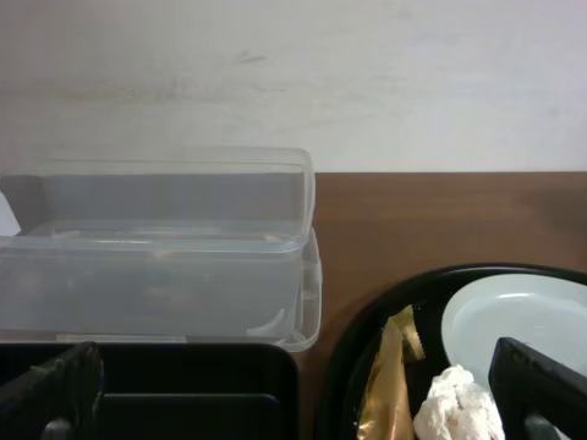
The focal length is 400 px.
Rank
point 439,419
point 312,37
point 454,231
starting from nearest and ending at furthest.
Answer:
point 439,419 < point 454,231 < point 312,37

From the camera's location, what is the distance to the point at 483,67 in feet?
1.843

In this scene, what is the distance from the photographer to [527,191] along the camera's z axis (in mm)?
579

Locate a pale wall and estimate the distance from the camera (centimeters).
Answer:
[300,73], 56.4 centimeters

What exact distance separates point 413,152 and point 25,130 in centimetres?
59.3

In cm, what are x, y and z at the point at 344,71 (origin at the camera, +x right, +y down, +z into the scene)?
(7.2, -21.1, 56.3)

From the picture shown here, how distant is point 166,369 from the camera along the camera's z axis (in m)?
0.271

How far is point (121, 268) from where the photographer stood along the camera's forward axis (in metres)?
0.276

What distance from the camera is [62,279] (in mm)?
285

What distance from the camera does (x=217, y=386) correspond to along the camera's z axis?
0.278 metres

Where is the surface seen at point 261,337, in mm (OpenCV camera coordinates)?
(-26, 94, 316)

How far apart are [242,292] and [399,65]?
0.428 meters

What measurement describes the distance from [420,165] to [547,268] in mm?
299

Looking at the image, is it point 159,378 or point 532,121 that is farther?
point 532,121

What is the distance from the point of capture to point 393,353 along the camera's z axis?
268 millimetres

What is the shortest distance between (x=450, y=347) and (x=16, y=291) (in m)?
0.327

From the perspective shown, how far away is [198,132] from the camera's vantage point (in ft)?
1.977

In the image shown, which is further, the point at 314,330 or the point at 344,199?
the point at 344,199
